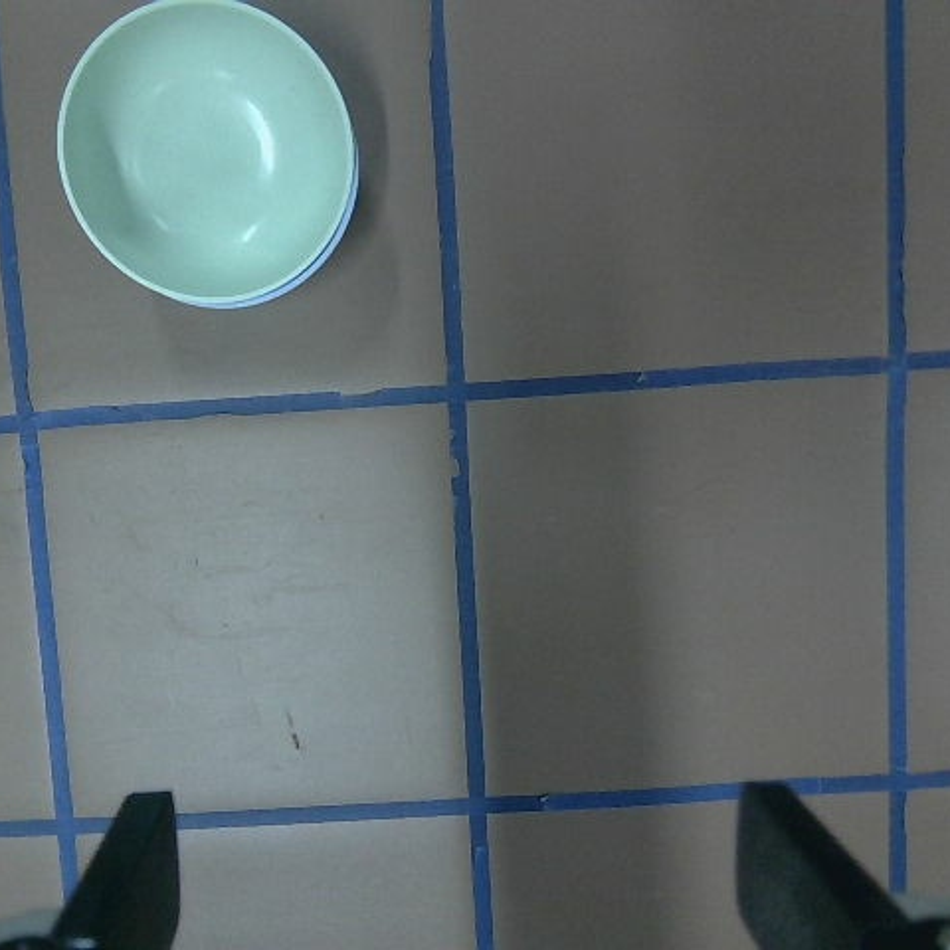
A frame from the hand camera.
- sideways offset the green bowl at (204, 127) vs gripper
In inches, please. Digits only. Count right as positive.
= -4.2
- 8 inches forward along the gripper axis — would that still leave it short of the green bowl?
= yes
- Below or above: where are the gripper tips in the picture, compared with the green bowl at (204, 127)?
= below
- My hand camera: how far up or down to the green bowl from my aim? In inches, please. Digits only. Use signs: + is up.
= +8.0
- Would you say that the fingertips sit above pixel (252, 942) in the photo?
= yes
